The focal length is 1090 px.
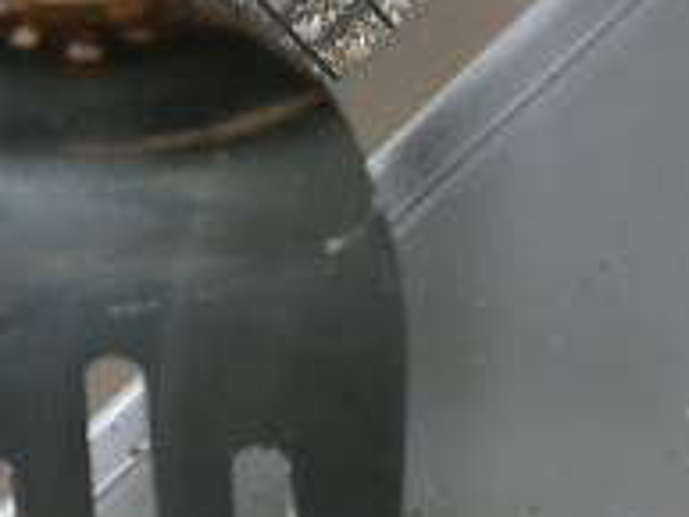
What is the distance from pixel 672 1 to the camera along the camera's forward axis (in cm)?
14.9

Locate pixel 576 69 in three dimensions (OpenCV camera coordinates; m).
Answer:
(0.032, -0.026, 0.151)

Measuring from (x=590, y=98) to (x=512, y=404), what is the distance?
47 mm

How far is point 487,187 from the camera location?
0.508 feet

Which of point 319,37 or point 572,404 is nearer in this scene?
point 572,404

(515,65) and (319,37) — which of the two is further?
(319,37)

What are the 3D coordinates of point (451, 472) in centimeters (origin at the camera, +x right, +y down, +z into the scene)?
(1.6, 3.2, 16.8)

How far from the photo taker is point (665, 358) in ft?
0.543

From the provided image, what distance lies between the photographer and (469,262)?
6.22 inches

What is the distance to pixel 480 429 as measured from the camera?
0.166m

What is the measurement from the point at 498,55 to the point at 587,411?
0.055 metres

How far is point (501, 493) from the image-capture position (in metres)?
0.170

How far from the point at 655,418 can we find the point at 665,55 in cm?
5.4

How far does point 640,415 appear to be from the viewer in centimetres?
16.8

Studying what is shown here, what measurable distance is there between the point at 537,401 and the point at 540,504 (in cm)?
1.7

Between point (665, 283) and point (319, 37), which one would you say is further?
point (319, 37)

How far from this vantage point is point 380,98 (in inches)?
6.24
